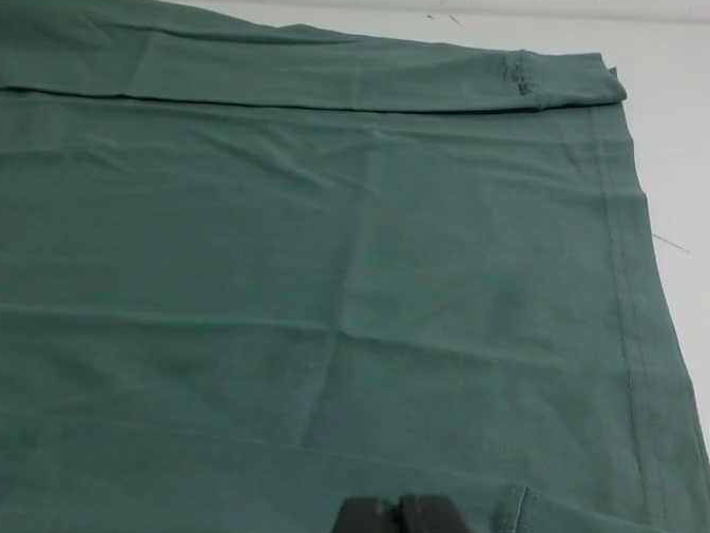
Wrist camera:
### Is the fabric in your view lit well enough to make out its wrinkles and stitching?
Yes, the lighting is soft and even enough to show the wrinkles and stitching.

### Which has more distance from the camera: the spot at <515, 143> or the spot at <179, 458>?
The farther one is the spot at <515, 143>.

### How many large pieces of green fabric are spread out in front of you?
One

### How far off is the spot at <516, 529> from whoever took this picture in cm?
Around 30 centimeters.

### Between the spot at <516, 529> and the spot at <630, 233>, how far is it in cm?
About 22 centimeters, straight-line.

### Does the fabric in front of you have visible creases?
Yes, it does

